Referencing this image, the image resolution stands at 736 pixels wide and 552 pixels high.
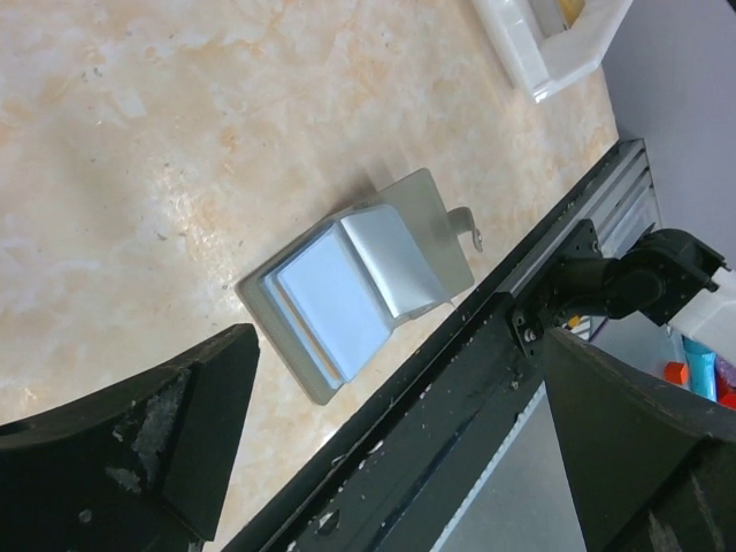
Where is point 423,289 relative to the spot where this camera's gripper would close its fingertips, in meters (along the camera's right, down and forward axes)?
(0.033, -0.010, 0.219)

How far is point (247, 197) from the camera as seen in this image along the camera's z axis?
12.30 inches

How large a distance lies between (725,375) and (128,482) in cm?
102.2

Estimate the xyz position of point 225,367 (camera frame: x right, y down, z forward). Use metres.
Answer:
(-0.035, 0.023, 0.126)

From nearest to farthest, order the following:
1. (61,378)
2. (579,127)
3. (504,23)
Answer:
(61,378), (504,23), (579,127)

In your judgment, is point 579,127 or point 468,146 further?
point 579,127

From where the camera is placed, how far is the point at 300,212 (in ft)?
1.103

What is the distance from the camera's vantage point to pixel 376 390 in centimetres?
38.5

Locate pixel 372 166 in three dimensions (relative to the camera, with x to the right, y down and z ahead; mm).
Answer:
(3, -83, 375)

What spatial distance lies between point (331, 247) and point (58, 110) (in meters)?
0.166

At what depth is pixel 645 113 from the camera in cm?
67.7

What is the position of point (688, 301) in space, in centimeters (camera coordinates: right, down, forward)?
(27.8, 2.2, 41.3)

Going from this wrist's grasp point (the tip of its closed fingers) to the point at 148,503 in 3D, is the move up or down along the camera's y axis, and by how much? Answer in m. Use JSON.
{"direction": "down", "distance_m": 0.021}

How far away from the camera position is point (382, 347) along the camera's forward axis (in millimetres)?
384

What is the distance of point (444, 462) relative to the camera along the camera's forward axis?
1.399 ft

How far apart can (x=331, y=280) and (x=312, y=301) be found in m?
0.021

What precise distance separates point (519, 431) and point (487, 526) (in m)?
0.095

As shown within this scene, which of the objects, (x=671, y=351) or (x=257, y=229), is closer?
(x=257, y=229)

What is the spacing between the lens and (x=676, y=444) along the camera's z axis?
0.074 metres

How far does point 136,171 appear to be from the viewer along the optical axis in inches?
10.66

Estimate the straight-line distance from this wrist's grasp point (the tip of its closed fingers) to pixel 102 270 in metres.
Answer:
0.185

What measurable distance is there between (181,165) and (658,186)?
706 mm

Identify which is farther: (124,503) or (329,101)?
(329,101)

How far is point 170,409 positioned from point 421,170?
27.5 centimetres

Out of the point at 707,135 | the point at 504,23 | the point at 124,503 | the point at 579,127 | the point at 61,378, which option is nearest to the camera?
the point at 124,503

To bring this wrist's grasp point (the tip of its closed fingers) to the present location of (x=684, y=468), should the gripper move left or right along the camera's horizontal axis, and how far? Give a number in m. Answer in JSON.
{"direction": "right", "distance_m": 0.039}

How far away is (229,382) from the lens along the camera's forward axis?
128 mm
